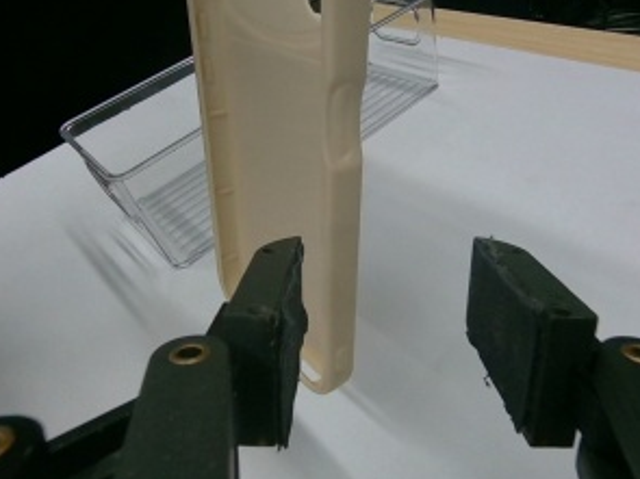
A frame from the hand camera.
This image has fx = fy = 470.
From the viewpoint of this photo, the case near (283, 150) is 0.154 m away.
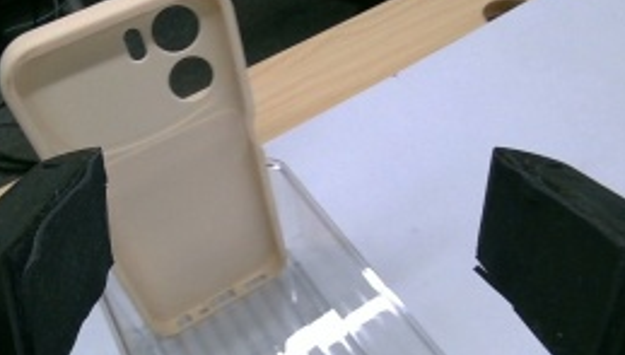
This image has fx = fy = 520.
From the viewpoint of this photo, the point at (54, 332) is 0.076 m away.
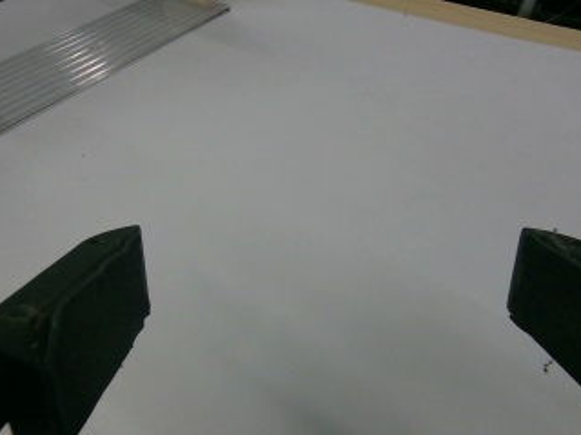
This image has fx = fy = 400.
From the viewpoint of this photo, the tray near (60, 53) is 0.333 m away.
